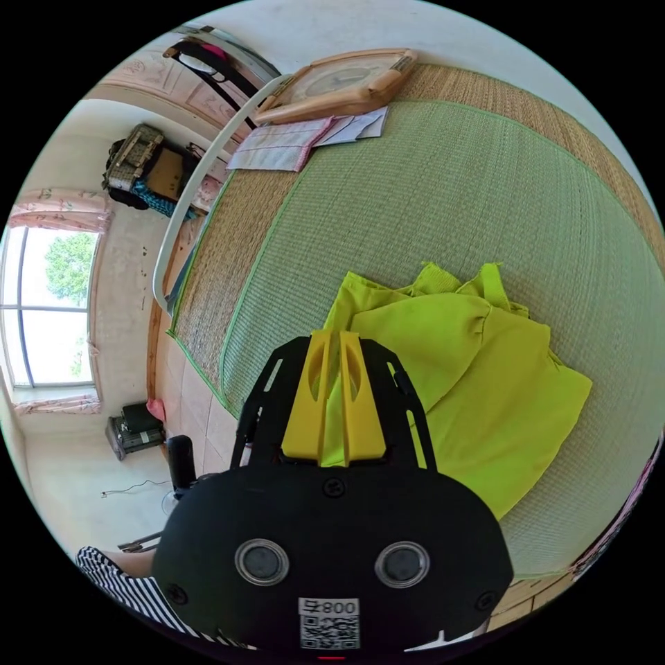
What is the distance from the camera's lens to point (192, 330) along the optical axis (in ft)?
1.623

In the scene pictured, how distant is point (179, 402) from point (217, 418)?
3.409ft

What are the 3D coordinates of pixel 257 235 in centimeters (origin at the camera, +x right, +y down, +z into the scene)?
(-17.8, -23.3, 39.1)

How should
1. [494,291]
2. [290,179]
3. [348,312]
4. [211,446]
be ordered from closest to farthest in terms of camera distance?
[494,291] < [348,312] < [290,179] < [211,446]

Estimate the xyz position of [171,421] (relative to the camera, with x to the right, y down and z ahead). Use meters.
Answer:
(-2.622, 1.349, 2.298)

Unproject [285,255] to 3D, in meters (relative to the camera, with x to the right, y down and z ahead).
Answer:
(-0.097, -0.162, 0.359)

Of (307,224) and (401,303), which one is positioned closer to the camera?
(401,303)

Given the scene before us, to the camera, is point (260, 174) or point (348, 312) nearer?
point (348, 312)

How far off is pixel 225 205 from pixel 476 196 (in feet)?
2.048

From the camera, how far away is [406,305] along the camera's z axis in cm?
22.3

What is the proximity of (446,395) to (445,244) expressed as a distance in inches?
8.31

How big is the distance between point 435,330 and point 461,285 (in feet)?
0.265

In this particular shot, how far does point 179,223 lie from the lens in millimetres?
444

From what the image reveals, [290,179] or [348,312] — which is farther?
[290,179]

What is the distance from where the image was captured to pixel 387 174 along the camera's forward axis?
0.888 feet

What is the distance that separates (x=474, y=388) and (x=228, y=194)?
2.428 feet

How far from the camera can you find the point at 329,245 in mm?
322

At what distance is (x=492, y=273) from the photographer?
185 millimetres

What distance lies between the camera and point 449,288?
21.7 centimetres

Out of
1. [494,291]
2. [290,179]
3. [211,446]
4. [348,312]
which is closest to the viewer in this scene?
[494,291]

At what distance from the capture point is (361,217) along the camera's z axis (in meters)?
0.296

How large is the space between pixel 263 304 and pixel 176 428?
3244mm

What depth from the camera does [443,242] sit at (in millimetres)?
243
